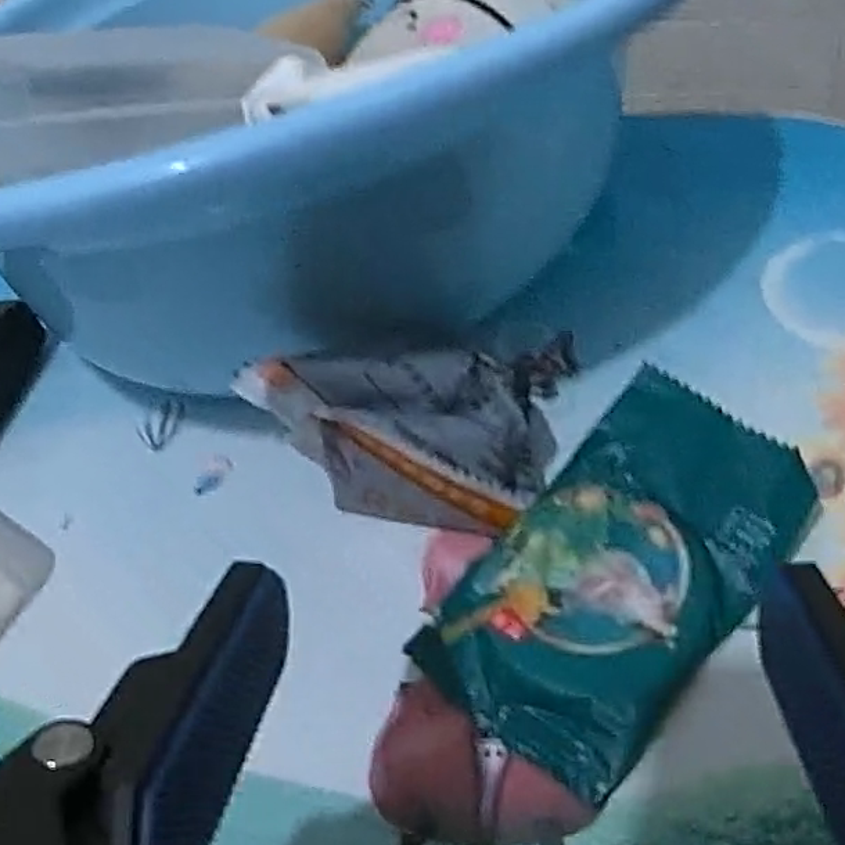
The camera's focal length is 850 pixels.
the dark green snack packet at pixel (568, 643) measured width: 4.7 cm
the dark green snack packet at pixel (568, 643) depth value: 15.2 cm
